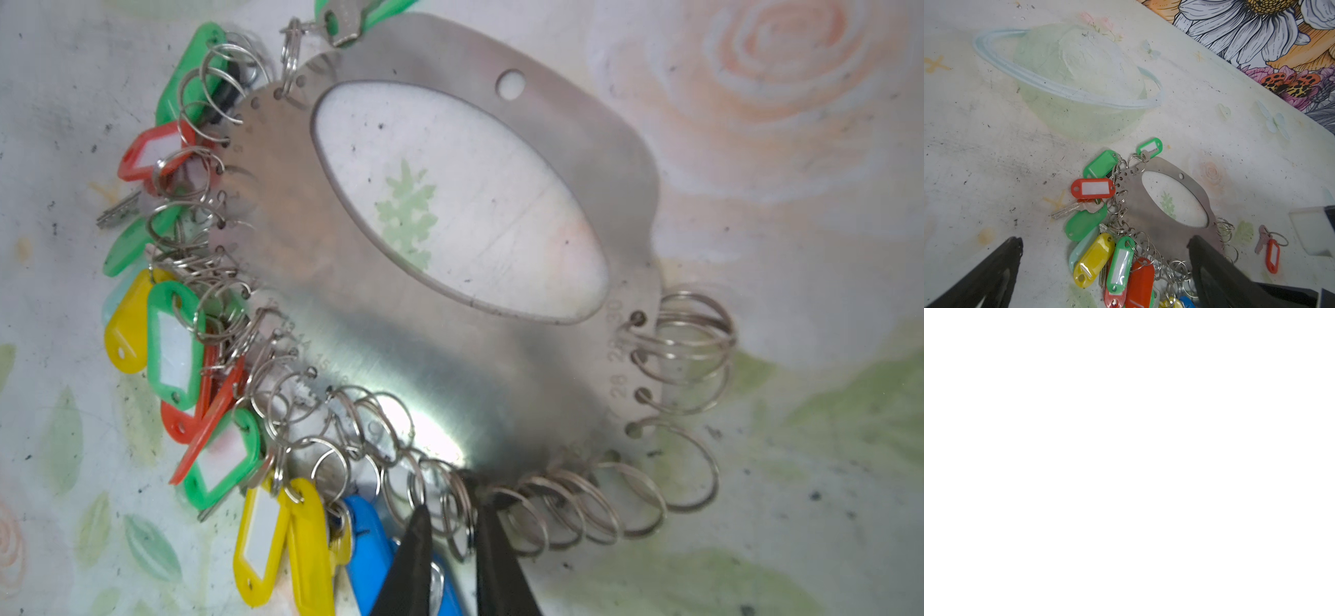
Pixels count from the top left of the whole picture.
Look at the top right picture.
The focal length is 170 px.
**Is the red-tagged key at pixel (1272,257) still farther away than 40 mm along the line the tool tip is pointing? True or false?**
true

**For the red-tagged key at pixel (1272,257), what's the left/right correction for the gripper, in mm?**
256 right

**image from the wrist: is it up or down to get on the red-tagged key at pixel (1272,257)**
down

